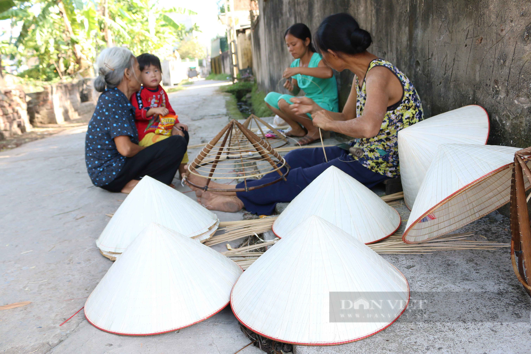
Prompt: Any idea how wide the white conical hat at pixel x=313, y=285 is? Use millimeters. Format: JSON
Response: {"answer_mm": 410}

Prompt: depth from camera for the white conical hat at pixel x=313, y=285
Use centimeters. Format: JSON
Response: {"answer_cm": 114.3}

